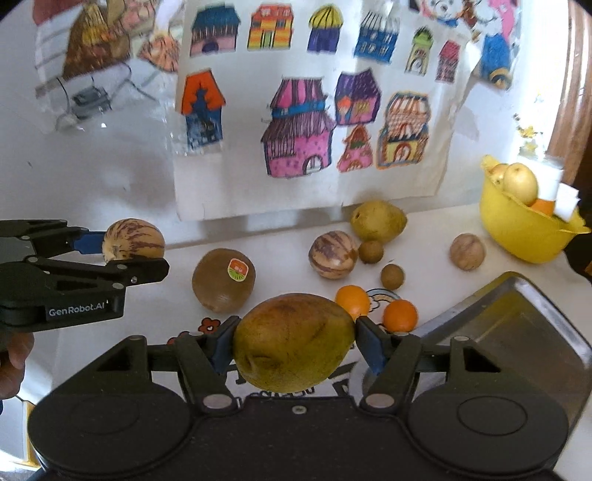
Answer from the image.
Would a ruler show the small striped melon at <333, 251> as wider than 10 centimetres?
No.
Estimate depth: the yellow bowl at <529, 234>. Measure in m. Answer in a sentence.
Seen from the camera, the yellow bowl at <529, 234> lies at a depth of 0.28 metres.
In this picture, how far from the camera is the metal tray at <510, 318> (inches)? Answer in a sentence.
From where the picture was taken, the metal tray at <510, 318> is about 10 inches away.
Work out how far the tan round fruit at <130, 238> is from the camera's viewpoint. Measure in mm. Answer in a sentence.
The tan round fruit at <130, 238> is at a depth of 177 millimetres.
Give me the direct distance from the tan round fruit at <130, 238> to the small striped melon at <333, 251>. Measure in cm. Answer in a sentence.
The distance of the tan round fruit at <130, 238> from the small striped melon at <333, 251> is about 18 centimetres.
